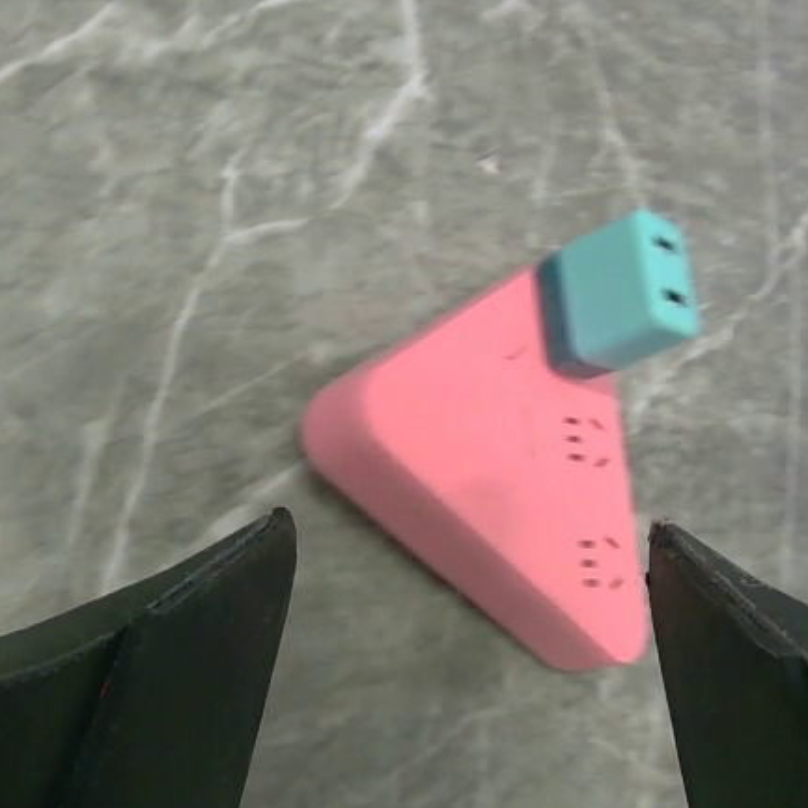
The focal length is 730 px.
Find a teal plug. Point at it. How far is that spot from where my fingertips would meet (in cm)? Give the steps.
Where the fingertips would meet: at (470, 535), depth ~ 14.9 cm
Teal plug: at (616, 290), depth ~ 22.4 cm
Forward = object depth - fingertip depth = 22.4 - 14.9 = 7.5 cm
Right of the fingertips ~ 4.2 cm
Down from the fingertips ~ -6.6 cm
Distance = sqrt(forward**2 + right**2 + down**2) = sqrt(7.5**2 + 4.2**2 + (-6.6)**2) = 10.8 cm
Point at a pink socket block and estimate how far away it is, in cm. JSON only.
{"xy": [487, 458], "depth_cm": 21.3}
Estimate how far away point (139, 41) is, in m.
0.226
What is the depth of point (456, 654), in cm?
24.1
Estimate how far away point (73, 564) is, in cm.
18.4
